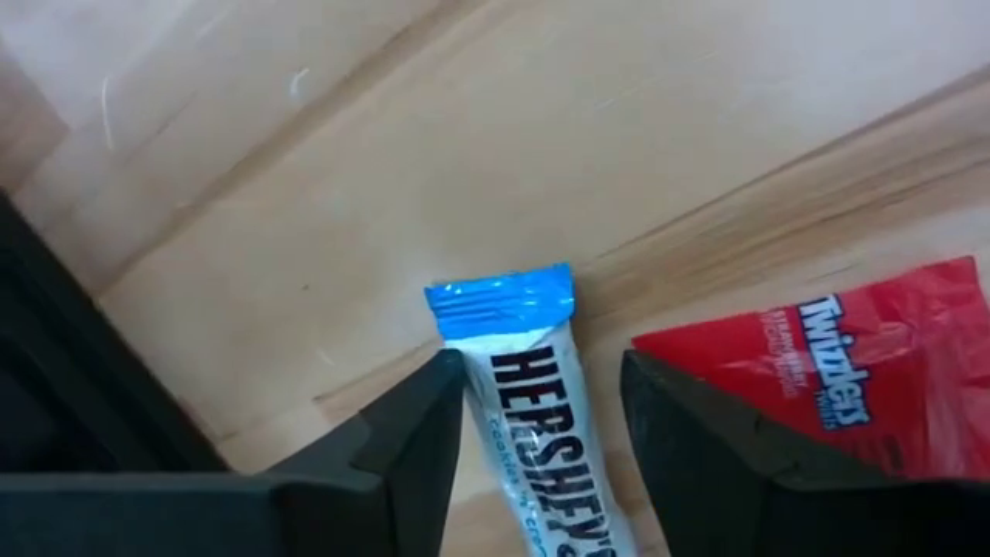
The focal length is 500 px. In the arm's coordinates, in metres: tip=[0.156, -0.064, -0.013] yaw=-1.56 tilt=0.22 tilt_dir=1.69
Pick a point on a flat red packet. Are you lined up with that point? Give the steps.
Flat red packet: at (867, 379)
Going straight down, the gripper lands at: (545, 370)
Error right in the image: about 0.060 m
Error up in the image: about 0.006 m
Image right, in the arm's axes = (cos(yaw), sin(yaw)) = (cos(-1.56), sin(-1.56)) = (0.011, -1.000)
Image up, in the arm's axes = (-sin(yaw), cos(yaw)) = (1.000, 0.011)
Move = error right * image right + error up * image up = 0.060 * (0.011, -1.000) + 0.006 * (1.000, 0.011) = (0.007, -0.060) m
Goal = tip + move = (0.156, -0.064) + (0.007, -0.060) = (0.163, -0.124) m
Length of the move = sqrt(0.007^2 + (-0.060)^2) = 0.060 m
Lined up (within 0.02 m)? 0.060 >= 0.02, so no
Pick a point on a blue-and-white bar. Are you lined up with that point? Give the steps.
Blue-and-white bar: at (532, 426)
Going straight down, the gripper lands at: (545, 370)
Error right in the image: about -0.001 m
Error up in the image: about -0.005 m
Image right, in the arm's axes = (cos(yaw), sin(yaw)) = (cos(-1.56), sin(-1.56)) = (0.011, -1.000)
Image up, in the arm's axes = (-sin(yaw), cos(yaw)) = (1.000, 0.011)
Move = error right * image right + error up * image up = -0.001 * (0.011, -1.000) + (-0.005) * (1.000, 0.011) = (-0.005, 0.001) m
Goal = tip + move = (0.156, -0.064) + (-0.005, 0.001) = (0.151, -0.063) m
Length of the move = sqrt((-0.005)^2 + 0.001^2) = 0.005 m
Lined up (within 0.02 m)? 0.005 < 0.02, so yes
